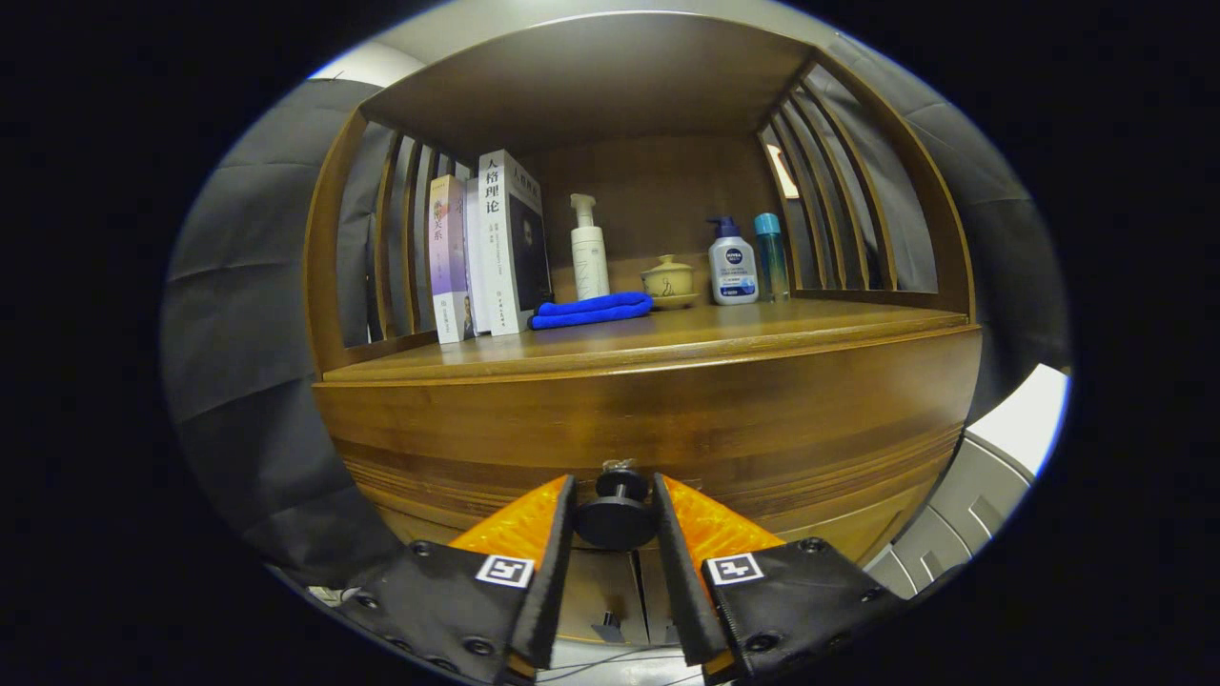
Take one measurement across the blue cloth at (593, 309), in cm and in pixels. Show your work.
Real size ≈ 14.0 cm
Edges: (530, 318), (652, 301)
Size in pixels = √((652 − 530)² + (318 − 301)²) = 123 px
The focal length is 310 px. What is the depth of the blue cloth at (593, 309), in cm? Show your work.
Distance = focal length × real size ÷ size in pixels = 310 × 14.0 ÷ 123 = 35.3 cm
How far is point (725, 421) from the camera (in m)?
0.131
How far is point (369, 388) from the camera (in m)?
0.157
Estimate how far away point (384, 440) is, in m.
0.164
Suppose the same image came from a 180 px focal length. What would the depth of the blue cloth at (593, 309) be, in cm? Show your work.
Distance = focal length × real size ÷ size in pixels = 180 × 14.0 ÷ 123 = 20.5 cm
